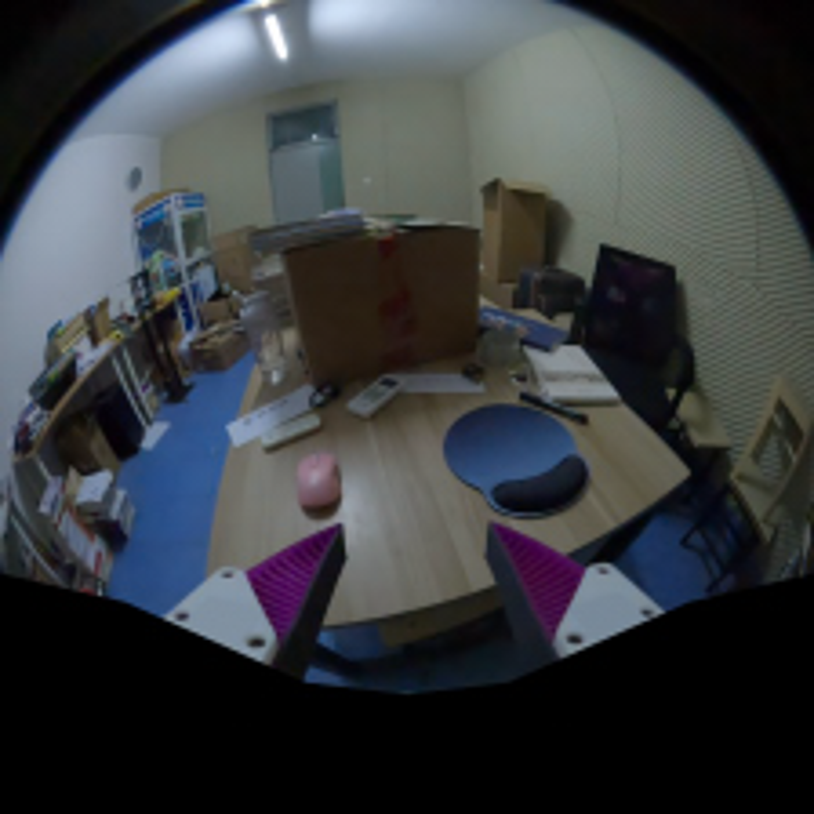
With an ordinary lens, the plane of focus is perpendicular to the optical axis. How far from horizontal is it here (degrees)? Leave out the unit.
53
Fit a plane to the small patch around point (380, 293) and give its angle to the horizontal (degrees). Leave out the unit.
90
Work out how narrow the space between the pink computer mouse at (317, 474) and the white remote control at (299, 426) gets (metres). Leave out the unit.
0.092
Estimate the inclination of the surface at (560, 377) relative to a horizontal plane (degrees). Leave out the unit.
2
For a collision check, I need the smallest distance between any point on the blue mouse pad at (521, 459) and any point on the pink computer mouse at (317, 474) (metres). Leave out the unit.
0.166
